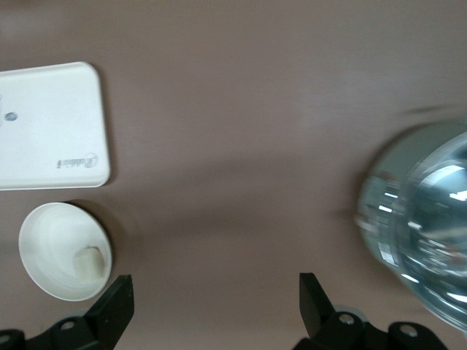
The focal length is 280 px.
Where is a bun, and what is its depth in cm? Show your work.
Position in the image: (91, 262)
Edges: (84, 248), (93, 282)
Size in pixels = sqrt((93 - 84)^2 + (282 - 248)^2) = 35 px
Physical size: about 6.7 cm
Distance = focal length * physical size / size in pixels = 280 * 6.7 / 35 = 53.6 cm
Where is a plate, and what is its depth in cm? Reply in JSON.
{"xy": [44, 244], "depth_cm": 54.5}
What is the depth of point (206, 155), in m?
0.479
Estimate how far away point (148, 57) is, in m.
0.472
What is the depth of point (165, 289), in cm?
53.5
